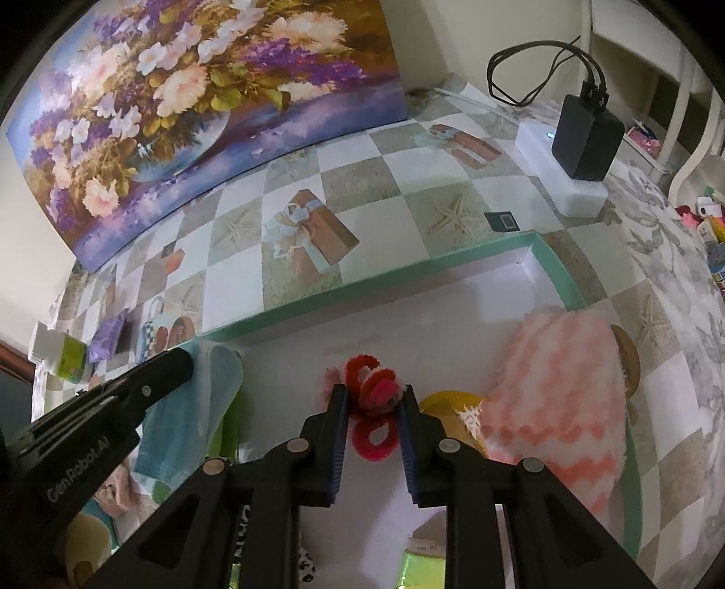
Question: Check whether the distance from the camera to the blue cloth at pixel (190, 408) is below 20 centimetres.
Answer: yes

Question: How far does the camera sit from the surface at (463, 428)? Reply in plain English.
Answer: The picture puts the surface at (463, 428) at a depth of 12.1 centimetres.

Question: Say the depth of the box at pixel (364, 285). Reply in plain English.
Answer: In camera coordinates, the box at pixel (364, 285) has a depth of 15.7 centimetres.

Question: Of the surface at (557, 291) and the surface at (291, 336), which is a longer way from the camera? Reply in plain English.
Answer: Between the surface at (557, 291) and the surface at (291, 336), the more distant from the lens is the surface at (291, 336).

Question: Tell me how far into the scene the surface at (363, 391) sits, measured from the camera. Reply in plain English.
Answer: From where the picture was taken, the surface at (363, 391) is about 10.9 centimetres away.

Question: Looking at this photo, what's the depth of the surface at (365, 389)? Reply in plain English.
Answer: In camera coordinates, the surface at (365, 389) has a depth of 10.9 centimetres.

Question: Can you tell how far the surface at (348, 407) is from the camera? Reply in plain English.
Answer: The surface at (348, 407) has a depth from the camera of 11.1 centimetres.

